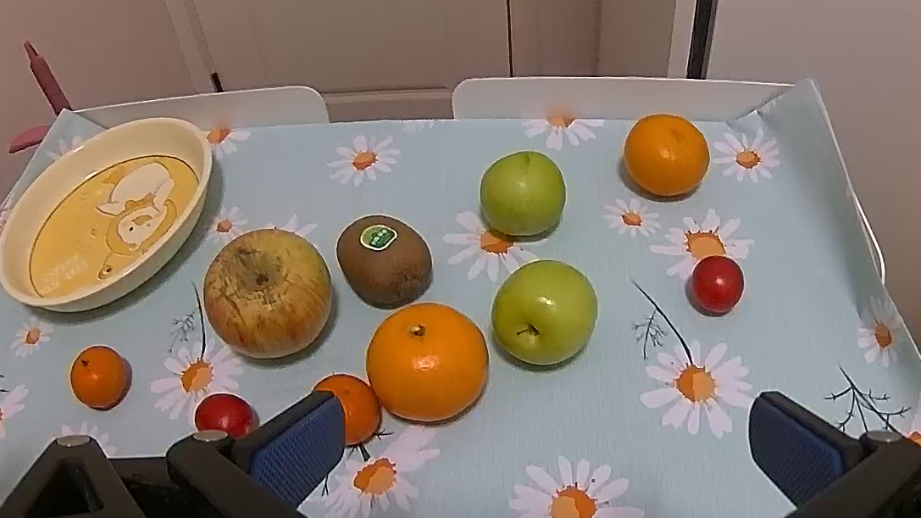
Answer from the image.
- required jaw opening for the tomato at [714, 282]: 3 cm
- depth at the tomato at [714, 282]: 35 cm
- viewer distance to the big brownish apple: 31 cm
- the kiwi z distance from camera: 35 cm
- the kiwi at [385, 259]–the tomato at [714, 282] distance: 19 cm
